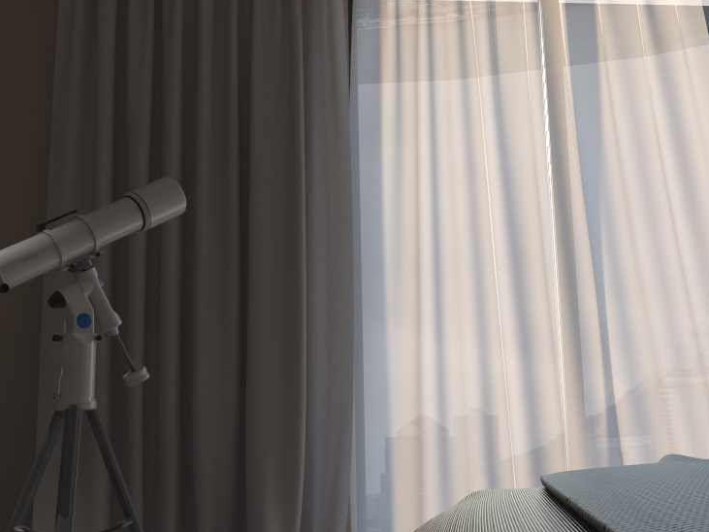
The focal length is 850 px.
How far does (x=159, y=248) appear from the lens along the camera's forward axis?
2.98m

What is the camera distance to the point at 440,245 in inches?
120

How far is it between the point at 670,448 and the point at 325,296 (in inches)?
52.3

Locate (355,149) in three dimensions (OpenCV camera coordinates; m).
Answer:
(0.01, -0.42, 3.10)

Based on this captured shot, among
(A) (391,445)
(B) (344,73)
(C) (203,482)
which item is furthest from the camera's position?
(B) (344,73)

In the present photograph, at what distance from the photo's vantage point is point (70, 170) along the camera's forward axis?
9.86 feet

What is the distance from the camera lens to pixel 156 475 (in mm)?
2795

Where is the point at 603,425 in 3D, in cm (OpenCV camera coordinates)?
(87, 55, 292)

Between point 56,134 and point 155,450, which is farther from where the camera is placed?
point 56,134

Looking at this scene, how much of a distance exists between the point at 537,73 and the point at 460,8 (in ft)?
1.26

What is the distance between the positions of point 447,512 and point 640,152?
2.23 m

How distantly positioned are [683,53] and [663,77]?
11 centimetres

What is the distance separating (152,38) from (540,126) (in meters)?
1.46

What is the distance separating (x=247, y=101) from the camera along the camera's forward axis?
10.2 feet

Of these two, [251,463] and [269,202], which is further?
[269,202]

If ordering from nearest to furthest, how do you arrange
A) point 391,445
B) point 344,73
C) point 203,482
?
point 203,482, point 391,445, point 344,73

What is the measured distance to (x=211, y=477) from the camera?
2.71 meters

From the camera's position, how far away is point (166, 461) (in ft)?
8.98

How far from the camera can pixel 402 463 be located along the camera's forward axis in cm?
289

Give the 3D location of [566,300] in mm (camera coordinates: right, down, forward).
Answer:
(776, 126, 3077)

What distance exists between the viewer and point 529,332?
2987 mm

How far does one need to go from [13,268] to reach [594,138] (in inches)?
81.6
